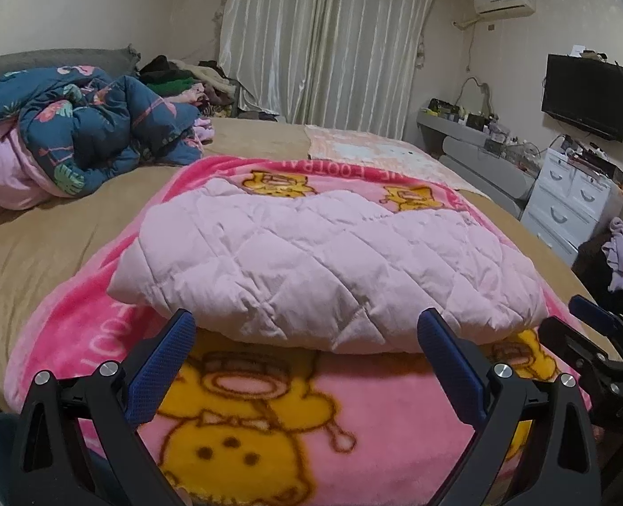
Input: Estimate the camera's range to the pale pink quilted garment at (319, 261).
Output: 27.7 centimetres
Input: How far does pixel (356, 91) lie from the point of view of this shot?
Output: 252.1 centimetres
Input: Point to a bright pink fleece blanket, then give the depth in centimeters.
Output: (261, 434), 21.4 centimetres
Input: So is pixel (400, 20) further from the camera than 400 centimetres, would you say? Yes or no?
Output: No
